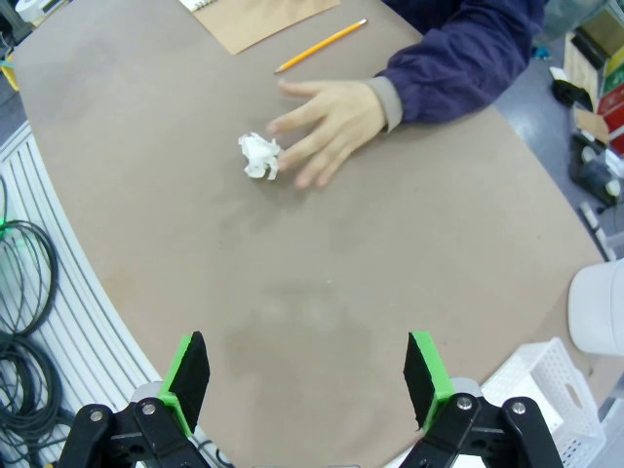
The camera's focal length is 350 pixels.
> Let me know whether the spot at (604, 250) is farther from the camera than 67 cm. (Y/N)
Y.
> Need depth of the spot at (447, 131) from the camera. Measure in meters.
0.452
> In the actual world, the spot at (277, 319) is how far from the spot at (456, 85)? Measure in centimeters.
35.7
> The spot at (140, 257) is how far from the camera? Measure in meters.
0.400
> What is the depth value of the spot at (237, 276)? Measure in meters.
0.402
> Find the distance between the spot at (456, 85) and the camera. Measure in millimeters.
387
